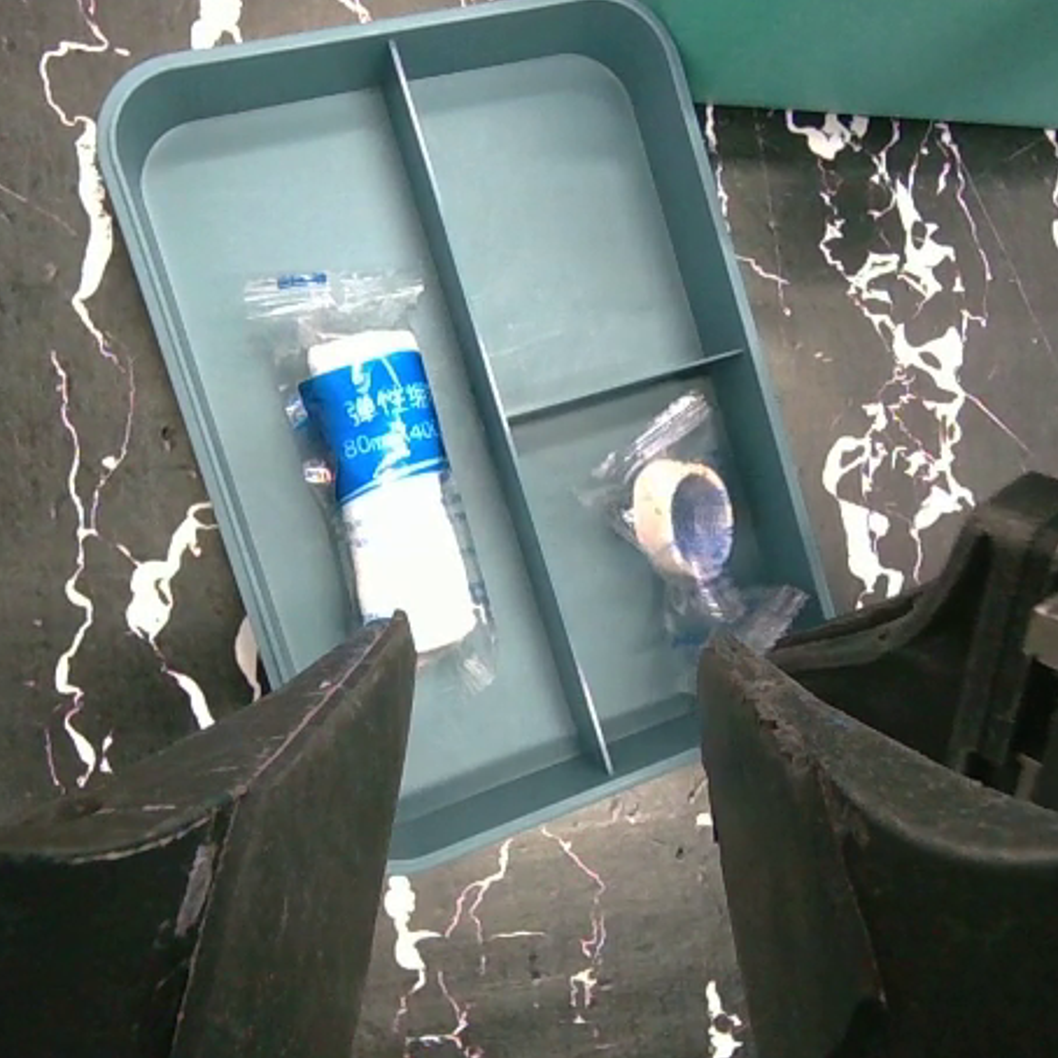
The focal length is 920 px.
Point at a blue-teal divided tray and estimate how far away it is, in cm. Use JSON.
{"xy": [502, 150], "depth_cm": 26.9}
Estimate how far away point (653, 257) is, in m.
0.28
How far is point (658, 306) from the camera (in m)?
0.28
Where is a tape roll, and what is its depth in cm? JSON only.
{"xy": [679, 502], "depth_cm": 25.1}
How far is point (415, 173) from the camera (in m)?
0.25
